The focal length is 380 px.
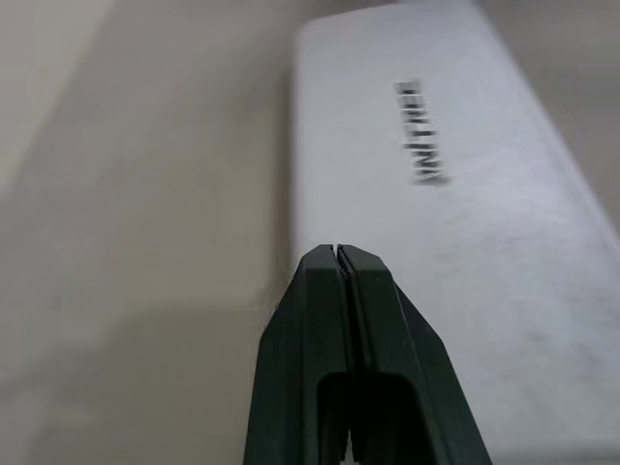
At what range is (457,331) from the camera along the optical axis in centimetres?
8.4

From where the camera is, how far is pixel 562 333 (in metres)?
0.081

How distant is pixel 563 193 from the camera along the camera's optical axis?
10.0 centimetres

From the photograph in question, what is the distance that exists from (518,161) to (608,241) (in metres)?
0.030

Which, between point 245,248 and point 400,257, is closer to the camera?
point 400,257

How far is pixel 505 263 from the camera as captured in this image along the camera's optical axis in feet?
0.300

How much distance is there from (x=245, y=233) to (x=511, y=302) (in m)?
0.086

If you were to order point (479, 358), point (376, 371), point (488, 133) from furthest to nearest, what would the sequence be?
point (488, 133) → point (479, 358) → point (376, 371)

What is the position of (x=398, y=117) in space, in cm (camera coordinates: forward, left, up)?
(12.0, -2.8, 3.7)

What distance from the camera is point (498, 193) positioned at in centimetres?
10.2

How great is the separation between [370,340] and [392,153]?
2.66 inches

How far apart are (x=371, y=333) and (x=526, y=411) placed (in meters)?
0.041

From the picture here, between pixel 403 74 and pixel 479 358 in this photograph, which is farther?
pixel 403 74

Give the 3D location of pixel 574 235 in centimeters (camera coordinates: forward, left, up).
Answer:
(9.3, -6.5, 0.0)

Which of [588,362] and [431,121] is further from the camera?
[431,121]

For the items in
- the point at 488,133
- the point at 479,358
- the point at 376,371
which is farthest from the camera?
the point at 488,133

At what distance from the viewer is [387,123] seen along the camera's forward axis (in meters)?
0.119

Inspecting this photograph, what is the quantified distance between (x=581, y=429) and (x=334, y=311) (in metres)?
0.054

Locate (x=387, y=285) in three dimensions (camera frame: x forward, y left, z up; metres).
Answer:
(0.071, -0.015, -0.010)

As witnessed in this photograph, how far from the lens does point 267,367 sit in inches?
2.36

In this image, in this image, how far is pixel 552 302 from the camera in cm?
8.5

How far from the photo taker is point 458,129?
11.4cm
